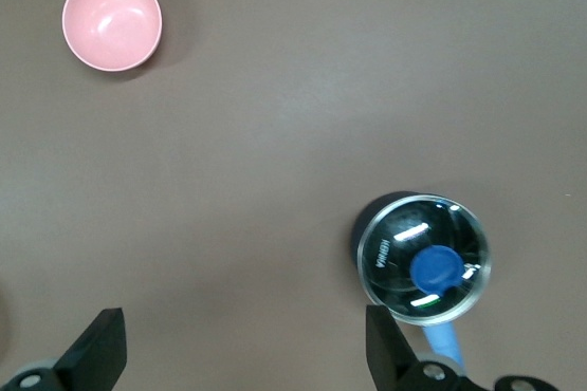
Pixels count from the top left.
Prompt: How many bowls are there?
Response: There is one bowl.

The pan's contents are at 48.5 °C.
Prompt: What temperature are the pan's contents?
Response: 48.5 °C

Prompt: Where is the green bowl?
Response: The bowl is pink, at top left.

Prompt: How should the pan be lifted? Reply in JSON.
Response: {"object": "pan", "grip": "handle", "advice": "keep it level so the lid does not slide off"}

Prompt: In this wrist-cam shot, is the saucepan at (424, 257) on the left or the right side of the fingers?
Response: right

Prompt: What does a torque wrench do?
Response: It tightens a bolt or nut to a set torque.

